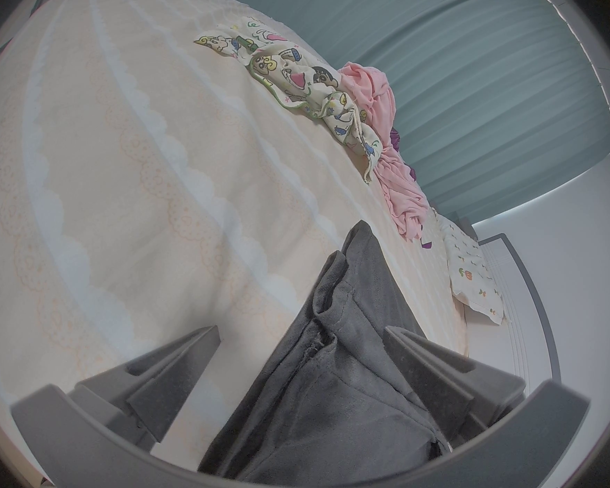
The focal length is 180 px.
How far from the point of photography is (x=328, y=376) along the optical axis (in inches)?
3.81

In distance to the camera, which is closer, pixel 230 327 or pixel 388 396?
pixel 230 327

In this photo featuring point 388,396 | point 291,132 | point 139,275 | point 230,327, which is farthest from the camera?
point 291,132

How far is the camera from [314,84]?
19.5 centimetres

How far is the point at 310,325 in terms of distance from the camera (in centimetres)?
10.8

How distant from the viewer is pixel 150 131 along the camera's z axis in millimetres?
77

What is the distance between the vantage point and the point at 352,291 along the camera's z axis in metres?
0.124

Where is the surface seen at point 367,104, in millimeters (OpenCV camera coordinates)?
(98, -218, 230)

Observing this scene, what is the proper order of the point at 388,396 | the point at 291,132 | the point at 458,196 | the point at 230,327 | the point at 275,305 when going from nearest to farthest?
the point at 230,327 < the point at 275,305 < the point at 388,396 < the point at 291,132 < the point at 458,196

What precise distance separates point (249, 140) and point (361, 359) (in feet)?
0.624

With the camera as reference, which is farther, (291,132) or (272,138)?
(291,132)

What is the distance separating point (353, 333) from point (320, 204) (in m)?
0.116

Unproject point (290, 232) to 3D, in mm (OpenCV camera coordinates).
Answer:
(-11, -8, 132)

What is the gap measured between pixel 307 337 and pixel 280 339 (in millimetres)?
18

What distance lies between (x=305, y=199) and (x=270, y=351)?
12.1 cm

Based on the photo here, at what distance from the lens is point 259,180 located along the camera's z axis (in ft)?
0.414

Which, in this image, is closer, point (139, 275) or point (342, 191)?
point (139, 275)

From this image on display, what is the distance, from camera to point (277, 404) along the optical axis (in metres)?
0.074

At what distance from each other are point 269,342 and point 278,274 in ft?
0.134

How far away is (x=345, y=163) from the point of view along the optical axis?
0.827 ft

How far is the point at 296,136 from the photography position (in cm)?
18.7

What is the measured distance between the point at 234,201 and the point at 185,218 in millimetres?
33

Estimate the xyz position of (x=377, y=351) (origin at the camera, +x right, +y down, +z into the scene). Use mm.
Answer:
(57, 85, 124)
